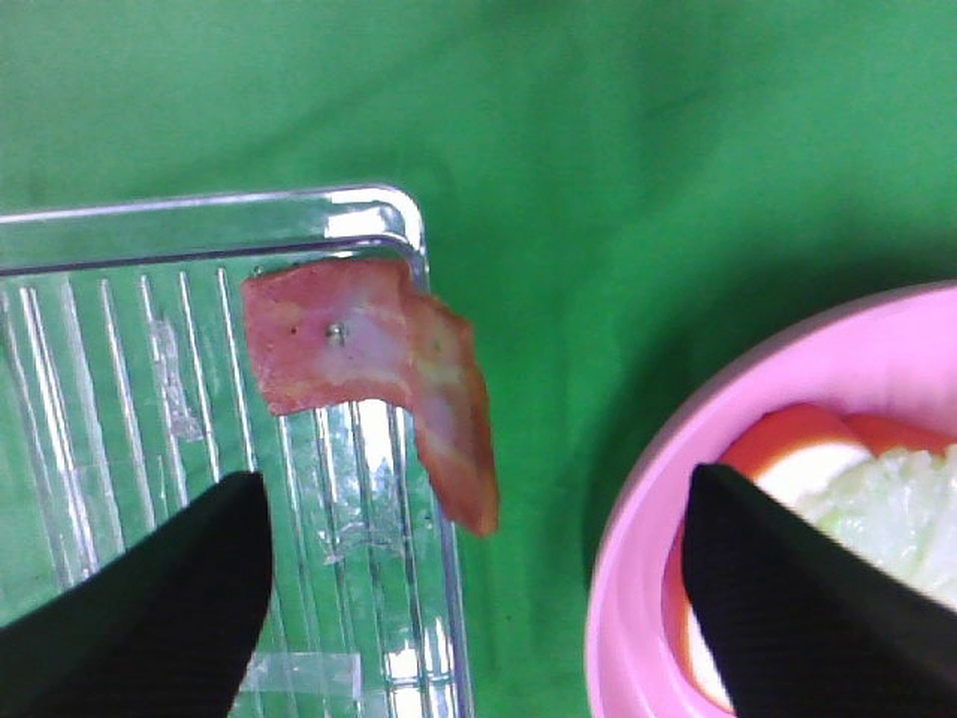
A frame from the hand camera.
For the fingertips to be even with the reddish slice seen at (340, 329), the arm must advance 3.9 inches.
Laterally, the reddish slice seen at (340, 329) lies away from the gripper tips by 1.5 inches to the left.
